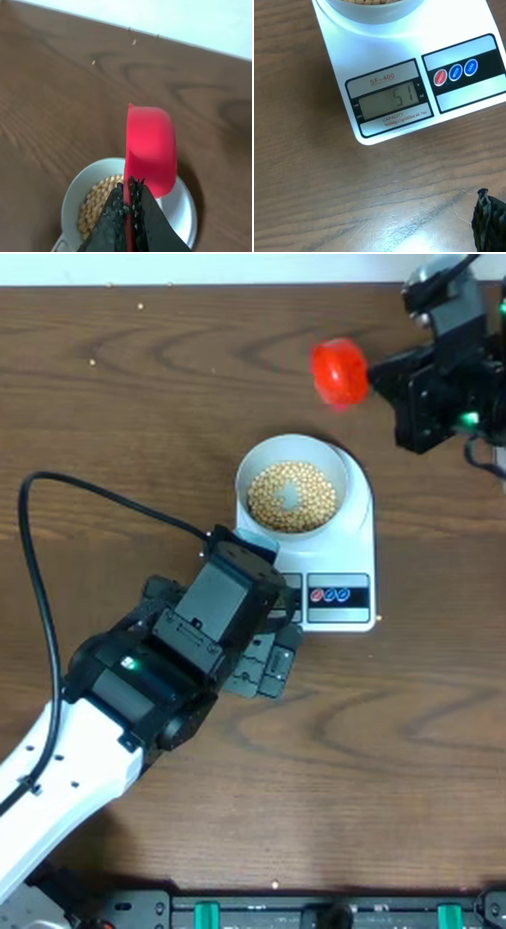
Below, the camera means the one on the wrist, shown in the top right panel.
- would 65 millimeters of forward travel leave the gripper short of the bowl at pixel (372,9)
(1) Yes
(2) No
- (1) Yes
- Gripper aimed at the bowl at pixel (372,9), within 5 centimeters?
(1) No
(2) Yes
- (1) No
